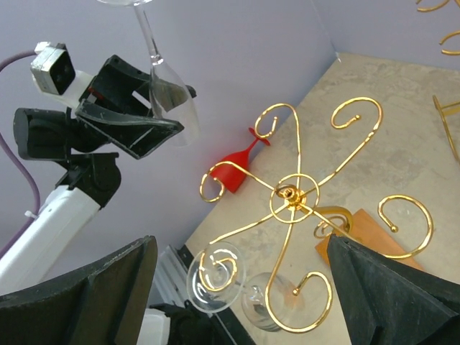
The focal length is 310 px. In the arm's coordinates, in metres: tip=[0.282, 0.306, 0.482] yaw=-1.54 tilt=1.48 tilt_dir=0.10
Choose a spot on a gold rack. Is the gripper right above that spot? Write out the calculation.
Gold rack: pixel (287, 190)
Where the gripper would land: below the picture
Error right in the picture ≈ -0.038 m
Error up in the picture ≈ 0.117 m
Picture right, in the arm's axes = (cos(yaw), sin(yaw)) = (cos(-1.54), sin(-1.54)) = (0.031, -1.000)
Picture up, in the arm's axes = (-sin(yaw), cos(yaw)) = (1.000, 0.031)
Move = error right × picture right + error up × picture up = -0.038 × (0.031, -1.000) + 0.117 × (1.000, 0.031) = (0.116, 0.042) m
New position = tip + move = (0.282, 0.306) + (0.116, 0.042) = (0.398, 0.348) m
Length of the move = √(0.116² + 0.042²) = 0.123 m
Lined up (within 0.02 m)? 0.123 ≥ 0.02, so no
